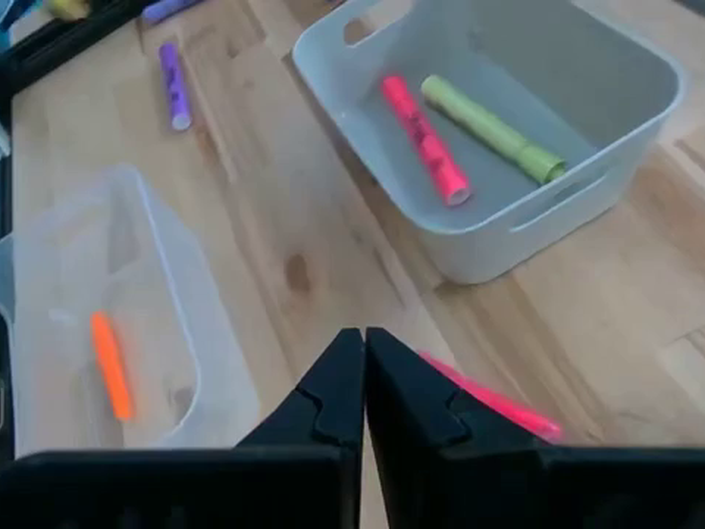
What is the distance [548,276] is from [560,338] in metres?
0.037

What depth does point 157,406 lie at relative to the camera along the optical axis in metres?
0.318

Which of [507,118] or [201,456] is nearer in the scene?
[201,456]

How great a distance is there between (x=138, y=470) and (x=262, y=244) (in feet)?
1.070

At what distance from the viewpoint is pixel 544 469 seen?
36 millimetres

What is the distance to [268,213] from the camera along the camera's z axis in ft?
1.201

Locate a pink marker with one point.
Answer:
(489,400)

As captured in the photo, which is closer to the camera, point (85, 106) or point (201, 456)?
point (201, 456)

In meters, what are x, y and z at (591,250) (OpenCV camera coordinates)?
(0.137, -0.008, 0.283)

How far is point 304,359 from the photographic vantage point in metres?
0.304

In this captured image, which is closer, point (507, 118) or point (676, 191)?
point (676, 191)

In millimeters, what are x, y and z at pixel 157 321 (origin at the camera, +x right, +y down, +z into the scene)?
(-147, 43, 350)

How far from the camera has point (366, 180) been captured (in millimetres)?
353

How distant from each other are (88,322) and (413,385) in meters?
0.369

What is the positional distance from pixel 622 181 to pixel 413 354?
8.92 inches

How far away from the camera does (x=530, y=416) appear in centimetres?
24.8

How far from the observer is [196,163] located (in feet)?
1.364

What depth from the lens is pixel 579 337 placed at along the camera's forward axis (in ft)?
0.866
